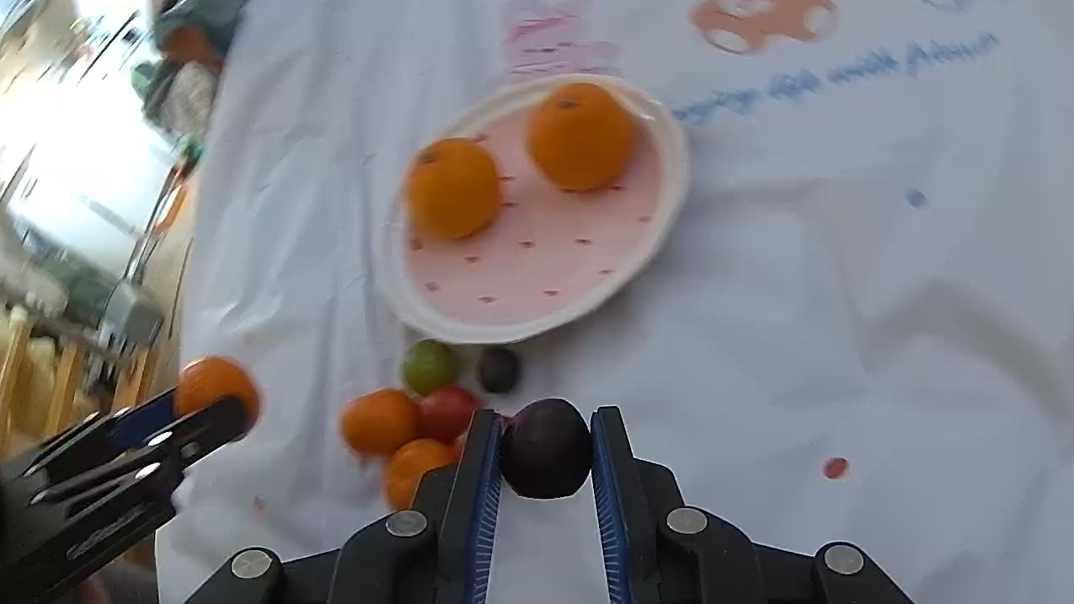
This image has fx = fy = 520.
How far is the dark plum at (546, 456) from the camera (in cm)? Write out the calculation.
Actual size ~ 2.3 cm
Edges: (544, 399), (548, 499)
Size in the image = sqrt((548 - 544)**2 + (499 - 399)**2) = 100 px
Depth = focal length * actual size / size in the image = 520 * 2.3 / 100 = 12.0 cm
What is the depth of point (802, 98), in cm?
26.0
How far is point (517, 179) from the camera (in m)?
0.34
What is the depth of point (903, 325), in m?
0.19
